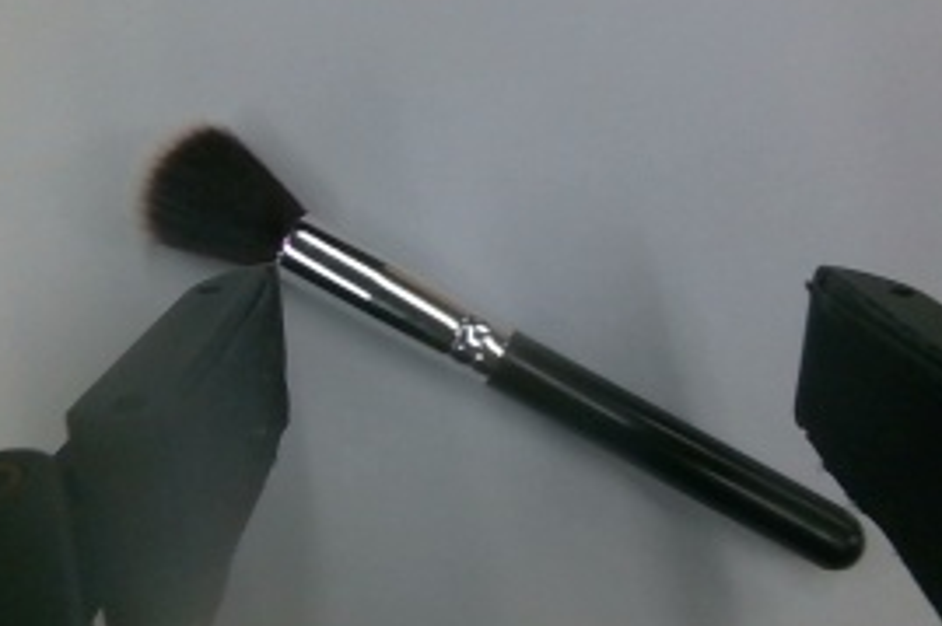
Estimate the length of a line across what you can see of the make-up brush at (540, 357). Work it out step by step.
Real size ≈ 14.1 cm
Opposite edges: (154, 168), (845, 508)
Apparent size = √((845 − 154)² + (508 − 168)²) = 770 px
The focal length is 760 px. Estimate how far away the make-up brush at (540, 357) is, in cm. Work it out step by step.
Depth = focal length × real size ÷ apparent size = 760 × 14.1 ÷ 770 = 13.9 cm
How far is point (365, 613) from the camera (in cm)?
14.4
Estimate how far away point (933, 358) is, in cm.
7.4
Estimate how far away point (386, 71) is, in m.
0.16
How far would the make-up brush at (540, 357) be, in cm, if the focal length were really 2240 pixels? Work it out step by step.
Depth = focal length × real size ÷ apparent size = 2240 × 14.1 ÷ 770 = 41.0 cm
